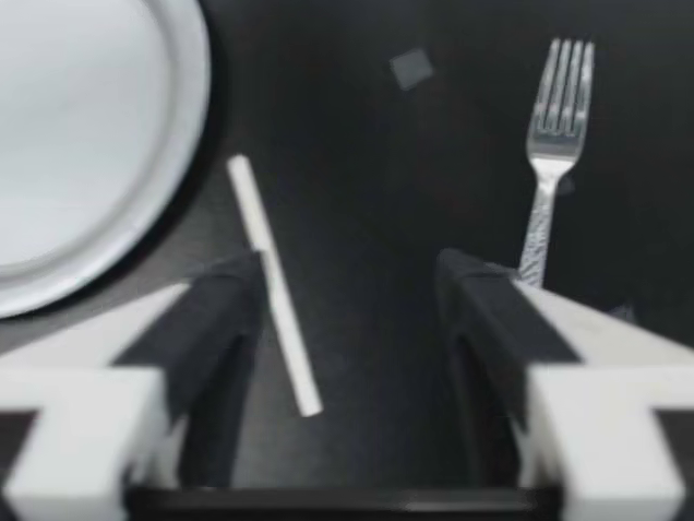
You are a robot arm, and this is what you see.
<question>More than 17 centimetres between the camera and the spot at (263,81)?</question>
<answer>Yes.</answer>
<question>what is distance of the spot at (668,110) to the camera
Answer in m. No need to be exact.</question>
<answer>0.35</answer>
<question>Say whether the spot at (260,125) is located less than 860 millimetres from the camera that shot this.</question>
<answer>Yes.</answer>
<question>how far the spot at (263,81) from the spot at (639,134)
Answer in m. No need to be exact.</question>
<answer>0.20</answer>
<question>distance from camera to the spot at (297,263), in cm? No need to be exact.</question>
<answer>36</answer>
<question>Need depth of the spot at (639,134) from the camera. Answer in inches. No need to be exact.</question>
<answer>14</answer>
